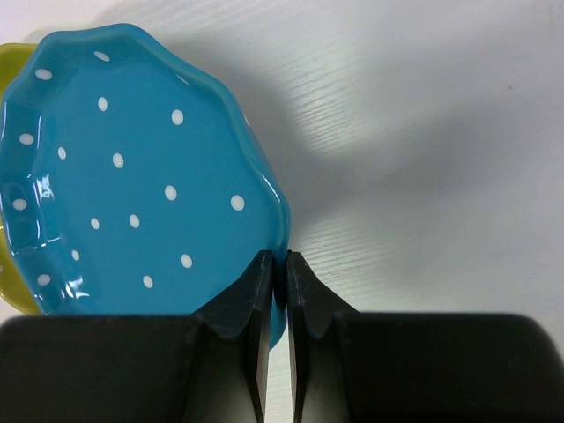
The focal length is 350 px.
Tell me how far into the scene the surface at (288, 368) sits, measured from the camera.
About 23.2 cm
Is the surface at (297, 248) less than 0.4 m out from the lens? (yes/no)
Yes
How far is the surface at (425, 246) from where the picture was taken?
About 19.1 cm
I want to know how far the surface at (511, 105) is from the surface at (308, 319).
About 15.6 cm
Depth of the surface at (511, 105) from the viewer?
About 16.4 cm
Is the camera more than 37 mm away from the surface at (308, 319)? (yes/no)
Yes
